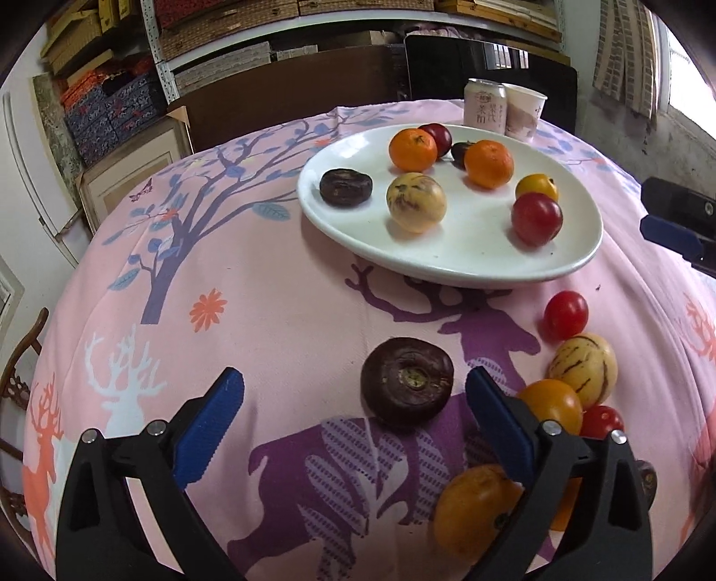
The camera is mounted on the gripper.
Q: If you start at the cherry tomato at (x=565, y=314) and move toward the red plum in the picture, do you go down or up?
(A) up (B) down
A: A
Q: The cherry tomato at (x=565, y=314) is where the pale striped fruit at (x=416, y=202) has to end up. Which way does it move, left or right?
(A) right (B) left
A: A
Q: Which horizontal direction in the frame leads the red plum to the dark purple fruit at (x=407, y=387)?
(A) right (B) left
A: B
